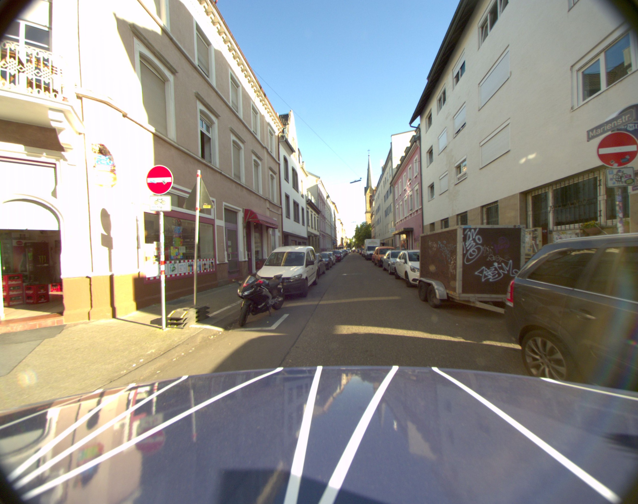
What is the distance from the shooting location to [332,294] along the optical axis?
9035 millimetres

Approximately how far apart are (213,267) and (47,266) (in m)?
6.06

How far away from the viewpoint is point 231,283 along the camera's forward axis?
34.5 feet

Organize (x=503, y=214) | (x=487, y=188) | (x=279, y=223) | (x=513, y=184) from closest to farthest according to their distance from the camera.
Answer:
(x=513, y=184), (x=503, y=214), (x=487, y=188), (x=279, y=223)

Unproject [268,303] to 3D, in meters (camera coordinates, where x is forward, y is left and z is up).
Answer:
(5.58, 1.30, -1.22)

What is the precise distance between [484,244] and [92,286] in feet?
28.6

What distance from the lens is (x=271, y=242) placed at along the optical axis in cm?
1591

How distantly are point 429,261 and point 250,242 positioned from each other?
995 centimetres

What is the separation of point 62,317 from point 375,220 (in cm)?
5937

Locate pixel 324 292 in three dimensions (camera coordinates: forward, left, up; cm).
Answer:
(910, -15, -154)

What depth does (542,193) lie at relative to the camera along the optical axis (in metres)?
7.51

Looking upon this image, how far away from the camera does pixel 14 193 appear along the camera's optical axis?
4609 mm

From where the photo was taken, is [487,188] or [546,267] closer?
[546,267]

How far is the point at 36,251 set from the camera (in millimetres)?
8260

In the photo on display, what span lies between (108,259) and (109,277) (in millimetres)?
417

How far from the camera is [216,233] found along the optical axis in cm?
961

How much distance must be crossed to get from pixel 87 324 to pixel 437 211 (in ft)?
60.2

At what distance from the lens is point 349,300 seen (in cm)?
777

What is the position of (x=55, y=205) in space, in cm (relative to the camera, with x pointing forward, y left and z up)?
(480, 566, 104)

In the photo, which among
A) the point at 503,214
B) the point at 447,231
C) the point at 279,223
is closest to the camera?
the point at 503,214

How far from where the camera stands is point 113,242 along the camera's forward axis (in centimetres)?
539

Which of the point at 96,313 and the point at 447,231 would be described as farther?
the point at 447,231
